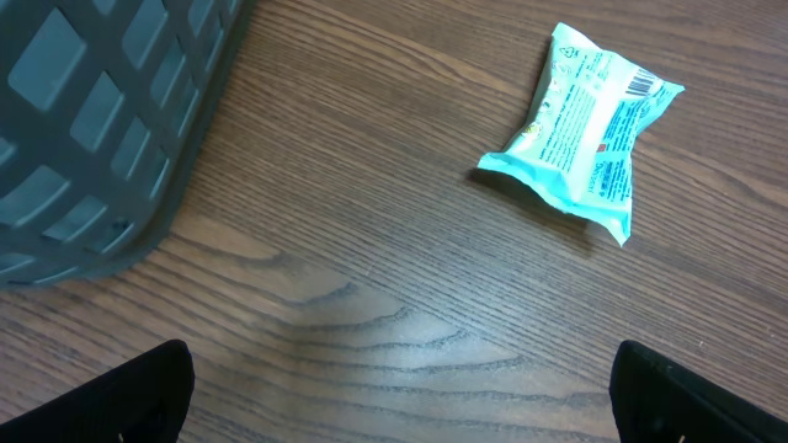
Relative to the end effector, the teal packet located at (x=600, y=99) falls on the right.
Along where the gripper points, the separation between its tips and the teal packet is 16.6 cm.
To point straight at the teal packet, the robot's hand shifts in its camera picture up.
